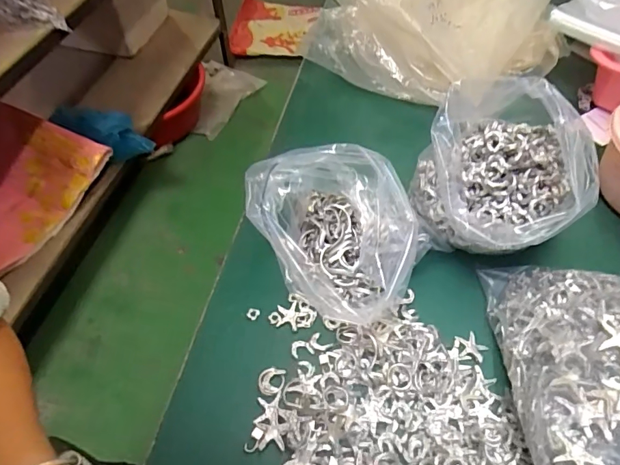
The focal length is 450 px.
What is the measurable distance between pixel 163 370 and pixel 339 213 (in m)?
0.86

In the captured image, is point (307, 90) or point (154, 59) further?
point (154, 59)

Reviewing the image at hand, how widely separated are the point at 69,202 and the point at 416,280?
94.3 cm

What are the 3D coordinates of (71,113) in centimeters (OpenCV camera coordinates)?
(-58.8, -29.6, 114.6)

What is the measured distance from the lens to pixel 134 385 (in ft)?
3.58

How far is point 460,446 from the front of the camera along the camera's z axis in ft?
1.10

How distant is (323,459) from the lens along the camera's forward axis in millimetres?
334

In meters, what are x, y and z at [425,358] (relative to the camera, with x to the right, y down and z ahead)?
(0.097, 0.105, 0.370)

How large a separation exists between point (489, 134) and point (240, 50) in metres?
1.60

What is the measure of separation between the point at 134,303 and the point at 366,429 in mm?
984

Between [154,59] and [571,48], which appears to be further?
[154,59]

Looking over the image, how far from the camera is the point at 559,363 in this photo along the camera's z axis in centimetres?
29.1

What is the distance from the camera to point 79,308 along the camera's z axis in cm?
117.4

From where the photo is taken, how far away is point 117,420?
1042 mm

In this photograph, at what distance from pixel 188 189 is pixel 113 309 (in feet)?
1.46

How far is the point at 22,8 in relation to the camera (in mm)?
881

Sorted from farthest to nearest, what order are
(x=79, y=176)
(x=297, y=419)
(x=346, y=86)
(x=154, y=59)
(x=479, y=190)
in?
(x=154, y=59), (x=79, y=176), (x=346, y=86), (x=479, y=190), (x=297, y=419)

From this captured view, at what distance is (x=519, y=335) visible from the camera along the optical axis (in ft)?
1.14

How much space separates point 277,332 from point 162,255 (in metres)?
0.96

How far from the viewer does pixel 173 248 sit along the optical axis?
129.2 centimetres

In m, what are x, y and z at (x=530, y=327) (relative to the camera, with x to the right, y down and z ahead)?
(0.172, 0.074, 0.342)

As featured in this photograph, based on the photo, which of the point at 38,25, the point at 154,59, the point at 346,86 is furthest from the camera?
the point at 154,59

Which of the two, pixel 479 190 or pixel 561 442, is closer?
pixel 561 442
